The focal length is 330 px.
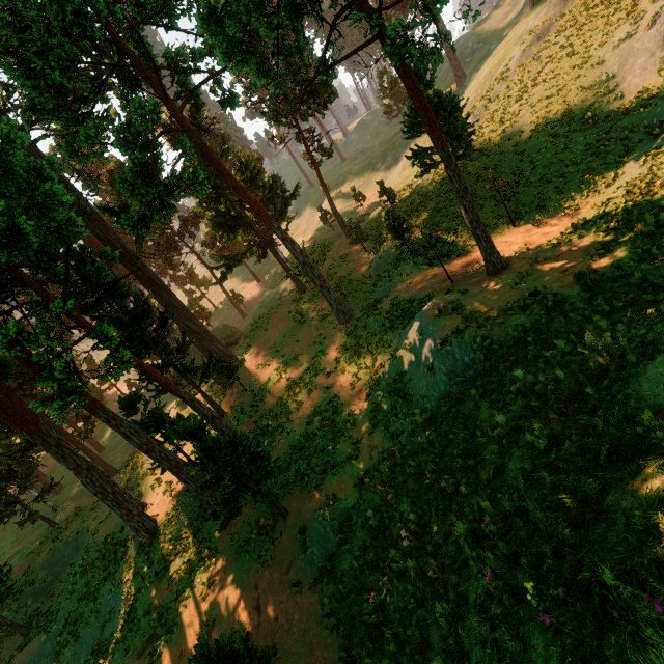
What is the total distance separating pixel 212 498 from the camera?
16.7 m

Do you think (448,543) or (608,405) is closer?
(608,405)

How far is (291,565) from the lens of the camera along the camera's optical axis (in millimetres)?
12438

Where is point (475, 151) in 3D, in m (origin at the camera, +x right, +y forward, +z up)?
(10.55, 24.38, 13.22)

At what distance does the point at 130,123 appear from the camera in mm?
18328

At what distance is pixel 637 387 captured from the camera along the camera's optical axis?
474cm

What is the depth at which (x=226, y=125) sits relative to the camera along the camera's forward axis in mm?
75062

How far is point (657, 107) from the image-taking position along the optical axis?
14.6m

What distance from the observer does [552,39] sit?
24.5 meters

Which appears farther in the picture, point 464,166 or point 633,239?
point 464,166

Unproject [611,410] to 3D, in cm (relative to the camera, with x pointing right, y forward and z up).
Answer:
(385, 457, -108)

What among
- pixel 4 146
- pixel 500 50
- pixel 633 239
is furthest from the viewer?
pixel 500 50

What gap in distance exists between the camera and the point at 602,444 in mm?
4262

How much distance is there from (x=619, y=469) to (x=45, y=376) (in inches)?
594

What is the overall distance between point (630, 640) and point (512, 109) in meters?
30.6

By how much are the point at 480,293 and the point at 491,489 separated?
31.8 ft

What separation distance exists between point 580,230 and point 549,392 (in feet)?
32.8

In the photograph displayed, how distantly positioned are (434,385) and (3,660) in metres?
29.8

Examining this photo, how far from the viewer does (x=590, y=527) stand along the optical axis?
3.65 m

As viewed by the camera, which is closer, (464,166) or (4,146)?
(4,146)

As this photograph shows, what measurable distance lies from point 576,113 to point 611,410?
21.6 m

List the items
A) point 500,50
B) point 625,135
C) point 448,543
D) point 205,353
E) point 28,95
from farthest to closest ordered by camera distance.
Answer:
point 500,50, point 205,353, point 28,95, point 625,135, point 448,543

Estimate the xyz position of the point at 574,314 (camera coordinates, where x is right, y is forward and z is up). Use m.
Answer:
(7.61, 10.43, 0.54)
